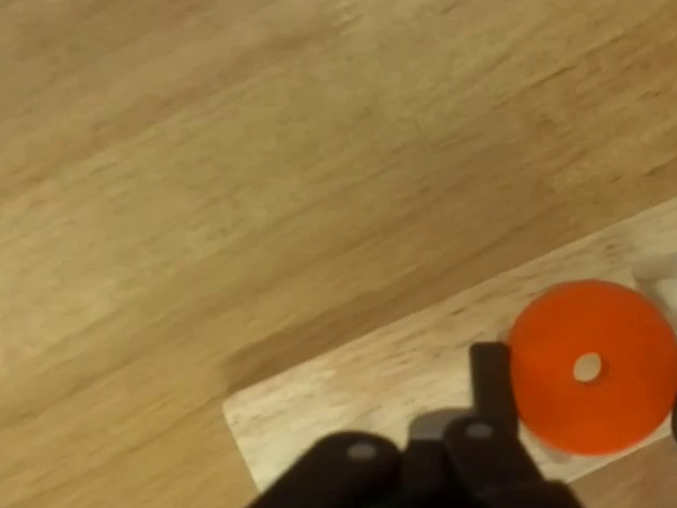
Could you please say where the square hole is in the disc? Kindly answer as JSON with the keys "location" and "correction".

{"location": "near the middle of the disc", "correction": "The hole is rounded, not square."}

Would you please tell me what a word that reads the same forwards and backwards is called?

A palindrome

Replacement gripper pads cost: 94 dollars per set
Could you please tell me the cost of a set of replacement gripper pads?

94 dollars per set

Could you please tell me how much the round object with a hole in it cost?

I'm sorry, but the photo can't show what it cost.

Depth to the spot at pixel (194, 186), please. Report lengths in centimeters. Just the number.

21

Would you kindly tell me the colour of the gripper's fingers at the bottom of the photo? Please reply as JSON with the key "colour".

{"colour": "black"}

